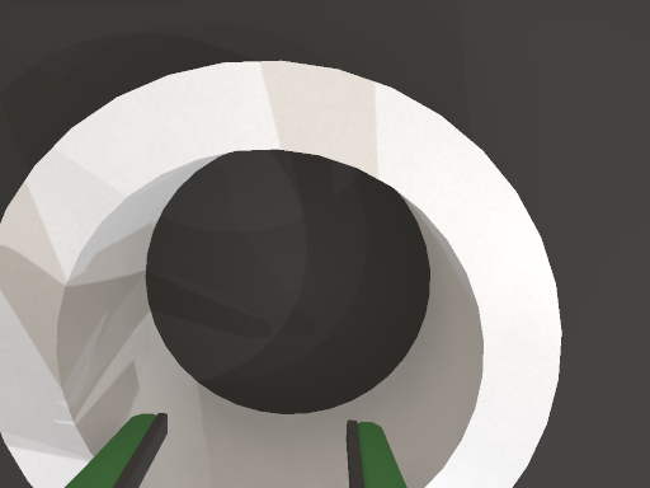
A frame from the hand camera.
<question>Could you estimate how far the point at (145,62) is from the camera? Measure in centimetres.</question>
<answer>around 12.9 cm</answer>
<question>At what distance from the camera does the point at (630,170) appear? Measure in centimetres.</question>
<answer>around 13.5 cm</answer>
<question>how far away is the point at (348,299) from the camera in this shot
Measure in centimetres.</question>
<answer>around 14.2 cm</answer>
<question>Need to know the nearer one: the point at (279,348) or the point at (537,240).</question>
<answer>the point at (537,240)</answer>
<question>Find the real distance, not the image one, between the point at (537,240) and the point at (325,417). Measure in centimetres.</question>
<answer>around 8.2 cm</answer>
